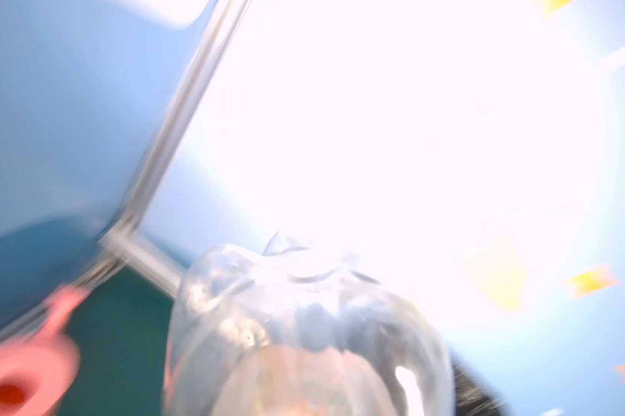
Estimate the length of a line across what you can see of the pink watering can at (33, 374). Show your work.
Actual size ~ 9.5 cm
Edge pixels: (4, 342), (59, 403)
Size in the image = sqrt((59 - 4)**2 + (403 - 342)**2) = 82 px
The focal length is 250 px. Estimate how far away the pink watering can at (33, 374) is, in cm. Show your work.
Depth = focal length * actual size / size in the image = 250 * 9.5 / 82 = 29.0 cm
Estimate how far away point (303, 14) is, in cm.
35.5
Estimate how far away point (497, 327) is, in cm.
51.6
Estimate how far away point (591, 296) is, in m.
0.46
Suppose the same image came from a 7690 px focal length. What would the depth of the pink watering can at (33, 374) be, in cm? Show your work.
Depth = focal length * actual size / size in the image = 7690 * 9.5 / 82 = 890.9 cm
